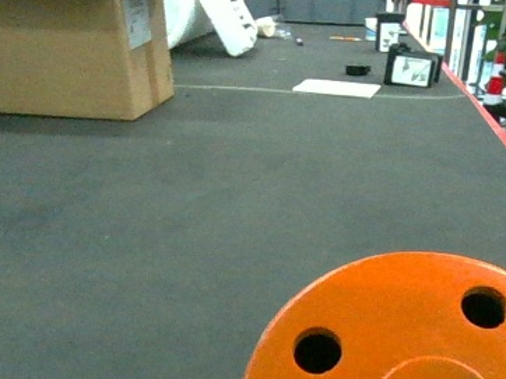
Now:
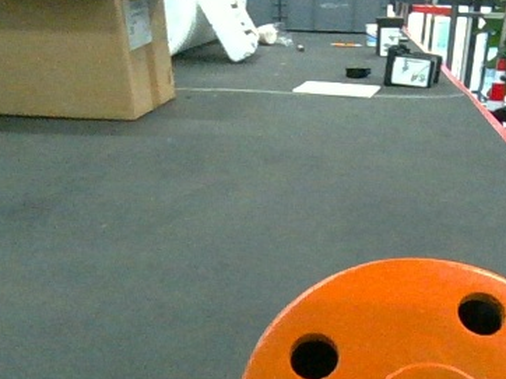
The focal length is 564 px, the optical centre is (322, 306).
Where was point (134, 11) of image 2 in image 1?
[134, 10]
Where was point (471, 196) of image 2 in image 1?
[473, 206]
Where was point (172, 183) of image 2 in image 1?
[173, 190]
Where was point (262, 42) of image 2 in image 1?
[260, 35]
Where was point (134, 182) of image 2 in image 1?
[135, 188]
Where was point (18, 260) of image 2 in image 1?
[21, 273]
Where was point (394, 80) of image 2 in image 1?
[395, 79]
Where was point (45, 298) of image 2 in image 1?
[49, 315]
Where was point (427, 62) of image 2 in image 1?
[427, 61]
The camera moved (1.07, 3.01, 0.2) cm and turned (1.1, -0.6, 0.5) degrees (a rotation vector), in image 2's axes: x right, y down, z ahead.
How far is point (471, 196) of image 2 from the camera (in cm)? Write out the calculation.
In image 1: (473, 206)
Lens distortion: small
Corrected for the turn = (473, 206) rotated by (-1.1, 0.6, -0.5) degrees = (478, 216)
Parallax in y = 216 - 196 = 20 px
Pixels from centre = 216 - 306 = -90 px
Depth = (focal length · move down - pixels from centre · move ahead) / parallax = (564 · 3.01 - (-90) · 0.2) / 20 = (1697.64 - (-18)) / 20 = 1715.64 / 20 = 85.8 cm
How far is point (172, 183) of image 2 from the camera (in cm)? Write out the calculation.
In image 1: (173, 190)
Lens distortion: small
Corrected for the turn = (173, 190) rotated by (-1.1, 0.6, -0.5) degrees = (179, 203)
Parallax in y = 203 - 183 = 20 px
Pixels from centre = 203 - 306 = -103 px
Depth = (focal length · move down - pixels from centre · move ahead) / parallax = (564 · 3.01 - (-103) · 0.2) / 20 = (1697.64 - (-20.6)) / 20 = 1718.24 / 20 = 85.9 cm
